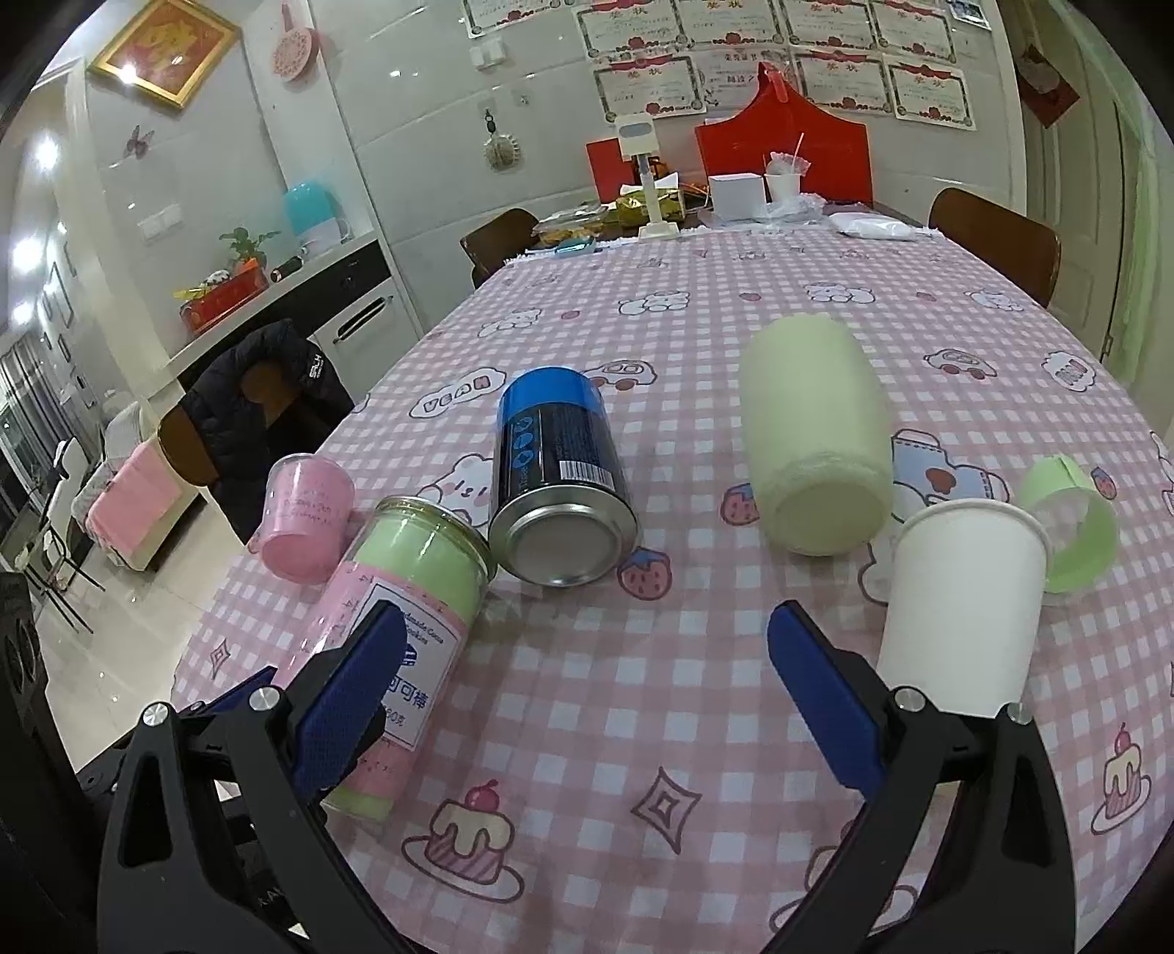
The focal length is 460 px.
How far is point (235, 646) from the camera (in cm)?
23.3
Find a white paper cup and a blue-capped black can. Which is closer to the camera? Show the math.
White paper cup: pixel (955, 637), depth ≈ 9.6 cm
Blue-capped black can: pixel (564, 525), depth ≈ 18.6 cm
Comparison: 9.6 < 18.6
Answer: white paper cup
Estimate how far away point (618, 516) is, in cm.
19.0
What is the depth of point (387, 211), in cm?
124.1
